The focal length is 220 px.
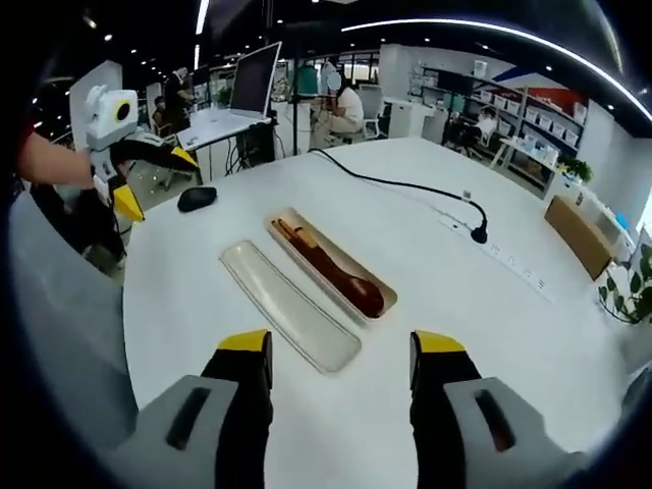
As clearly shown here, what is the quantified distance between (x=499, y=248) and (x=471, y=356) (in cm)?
25.2

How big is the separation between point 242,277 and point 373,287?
0.567 ft

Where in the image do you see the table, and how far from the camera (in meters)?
[490,337], 0.206 meters

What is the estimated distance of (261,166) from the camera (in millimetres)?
565

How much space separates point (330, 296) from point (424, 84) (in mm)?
6545

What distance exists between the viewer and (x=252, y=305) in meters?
0.24

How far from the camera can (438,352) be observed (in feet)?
0.24

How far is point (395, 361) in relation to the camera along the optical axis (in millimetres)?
197

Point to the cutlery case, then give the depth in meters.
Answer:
[331, 266], 0.279 meters

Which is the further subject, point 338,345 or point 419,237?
point 419,237

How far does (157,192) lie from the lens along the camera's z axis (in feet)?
6.67

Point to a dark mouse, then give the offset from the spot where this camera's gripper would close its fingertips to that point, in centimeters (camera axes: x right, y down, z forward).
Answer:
(197, 199), offset (-31.4, -14.0, 26.4)

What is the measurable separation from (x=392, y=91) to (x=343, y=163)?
5820 millimetres

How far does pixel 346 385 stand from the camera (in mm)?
177

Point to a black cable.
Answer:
(406,184)

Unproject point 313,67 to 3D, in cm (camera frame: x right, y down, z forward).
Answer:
(-19.5, -141.9, 137.4)

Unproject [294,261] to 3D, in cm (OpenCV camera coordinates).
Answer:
(-5.9, 3.3, 30.0)

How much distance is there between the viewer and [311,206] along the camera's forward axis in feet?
1.35

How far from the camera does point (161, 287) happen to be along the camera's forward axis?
241mm

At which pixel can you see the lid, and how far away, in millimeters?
[289,304], 247 millimeters

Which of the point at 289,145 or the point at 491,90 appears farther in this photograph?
the point at 491,90

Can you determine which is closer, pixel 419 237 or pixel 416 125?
pixel 419 237

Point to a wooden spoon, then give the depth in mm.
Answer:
(347, 278), 261 mm
